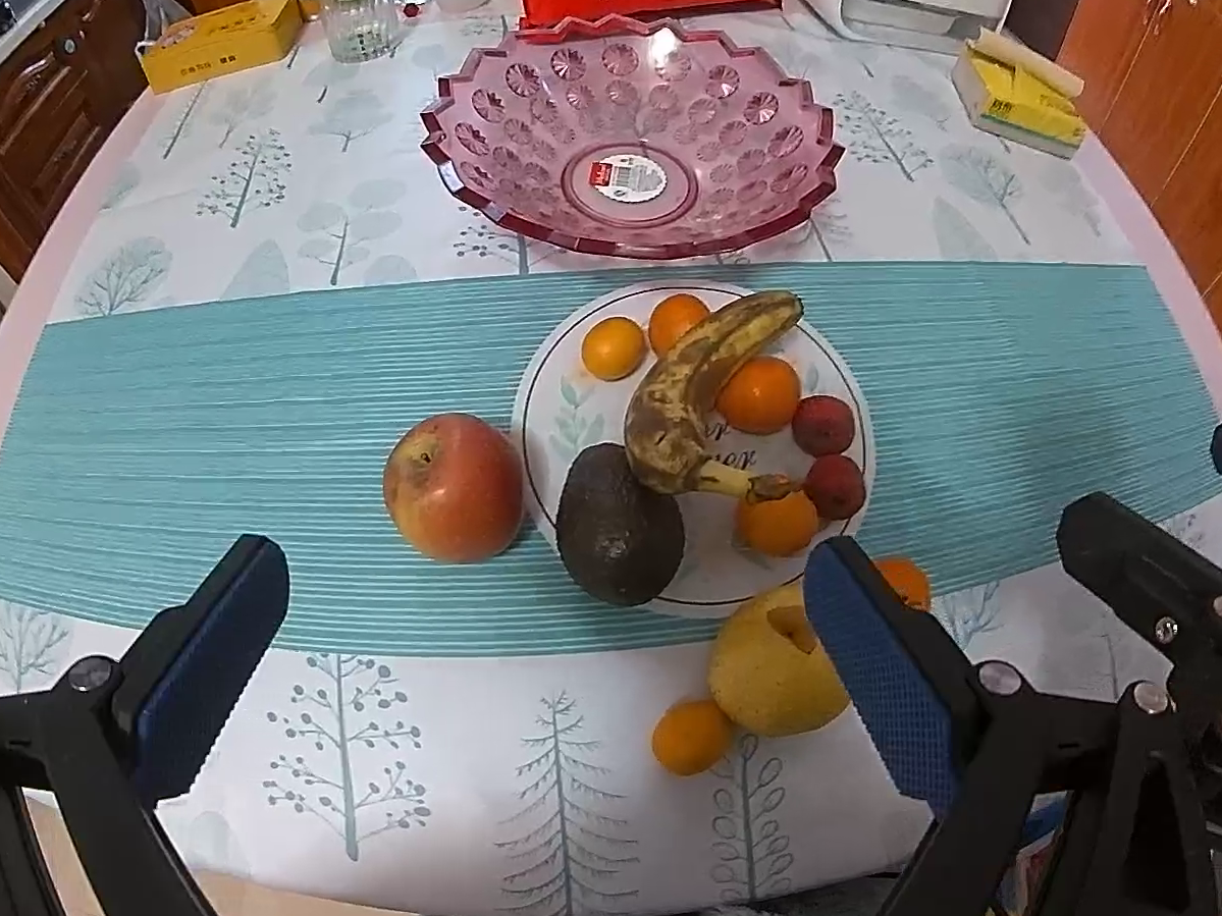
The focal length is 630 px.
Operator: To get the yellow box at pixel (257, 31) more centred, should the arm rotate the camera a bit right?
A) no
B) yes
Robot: A)
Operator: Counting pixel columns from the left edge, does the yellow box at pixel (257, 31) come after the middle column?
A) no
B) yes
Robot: A)
